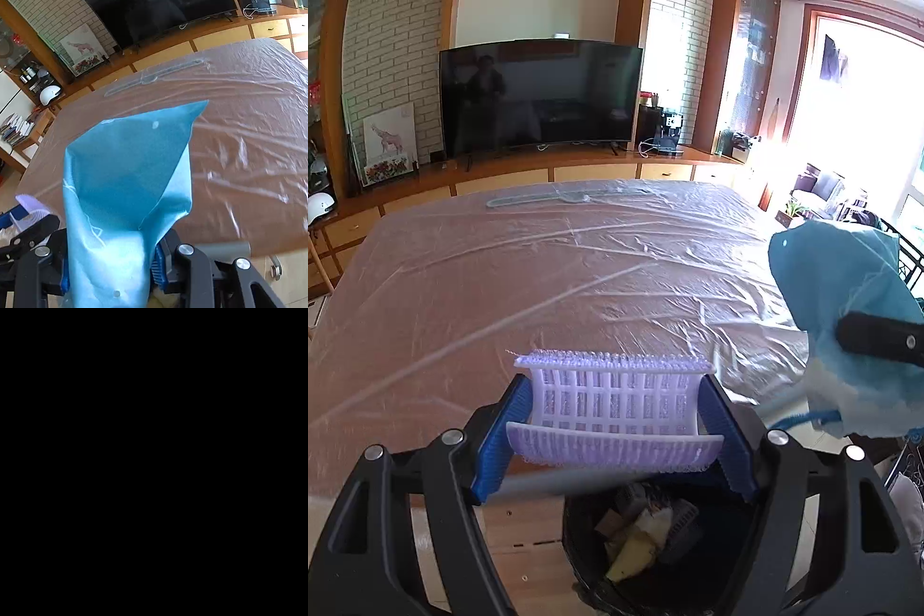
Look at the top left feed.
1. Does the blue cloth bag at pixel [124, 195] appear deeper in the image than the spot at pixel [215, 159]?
no
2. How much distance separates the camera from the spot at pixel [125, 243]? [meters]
0.084 m
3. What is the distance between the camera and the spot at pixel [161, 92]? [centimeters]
34.4 cm
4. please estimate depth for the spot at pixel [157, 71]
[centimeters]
41.3 cm
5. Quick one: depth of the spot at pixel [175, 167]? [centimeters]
8.5 cm
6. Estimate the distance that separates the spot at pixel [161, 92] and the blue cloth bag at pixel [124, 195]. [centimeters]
28.8 cm
